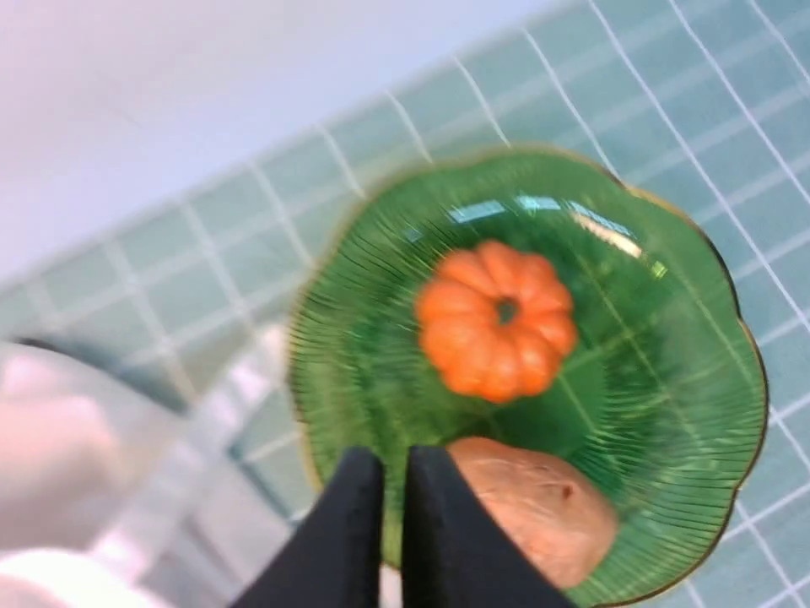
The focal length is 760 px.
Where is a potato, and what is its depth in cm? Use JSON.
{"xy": [538, 507], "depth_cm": 36.1}
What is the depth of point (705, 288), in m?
0.423
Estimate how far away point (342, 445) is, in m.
0.395
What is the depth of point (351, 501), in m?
0.095
